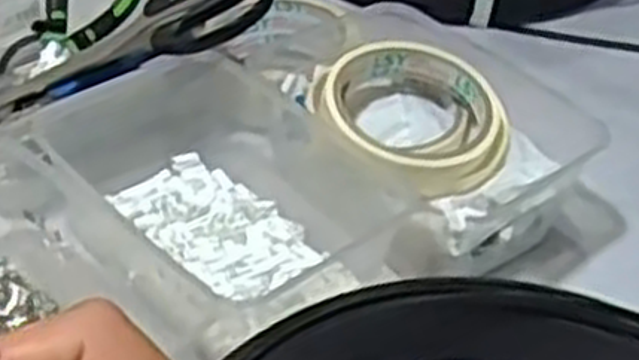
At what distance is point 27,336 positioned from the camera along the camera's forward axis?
0.271 meters

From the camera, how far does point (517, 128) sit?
643 mm

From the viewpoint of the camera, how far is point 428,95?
2.148 feet

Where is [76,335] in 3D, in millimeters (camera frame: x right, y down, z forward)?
(-57, 36, 270)

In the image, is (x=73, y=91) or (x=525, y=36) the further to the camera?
(x=525, y=36)

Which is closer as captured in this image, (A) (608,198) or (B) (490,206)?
(B) (490,206)

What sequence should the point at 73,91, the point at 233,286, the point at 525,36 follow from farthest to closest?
the point at 525,36 > the point at 73,91 > the point at 233,286

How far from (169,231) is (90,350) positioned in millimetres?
320

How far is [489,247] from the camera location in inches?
23.49

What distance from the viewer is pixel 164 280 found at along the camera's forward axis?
56.4cm

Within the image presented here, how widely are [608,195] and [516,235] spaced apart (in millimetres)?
114

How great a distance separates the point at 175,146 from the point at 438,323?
206mm

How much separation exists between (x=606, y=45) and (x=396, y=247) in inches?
11.72

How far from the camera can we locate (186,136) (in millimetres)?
660

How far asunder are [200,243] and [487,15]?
308mm

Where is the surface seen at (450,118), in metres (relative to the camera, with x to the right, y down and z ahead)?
(0.071, -0.034, 0.638)

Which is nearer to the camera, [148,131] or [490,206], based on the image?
[490,206]

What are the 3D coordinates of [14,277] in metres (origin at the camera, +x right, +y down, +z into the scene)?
(-0.152, 0.049, 0.571)

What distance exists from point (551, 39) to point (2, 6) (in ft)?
1.223

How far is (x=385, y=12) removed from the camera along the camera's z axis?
0.692m

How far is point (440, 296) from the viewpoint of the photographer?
0.523 m

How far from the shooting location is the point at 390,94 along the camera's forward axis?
64.5 centimetres

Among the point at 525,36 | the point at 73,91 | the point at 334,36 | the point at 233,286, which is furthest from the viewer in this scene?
the point at 525,36
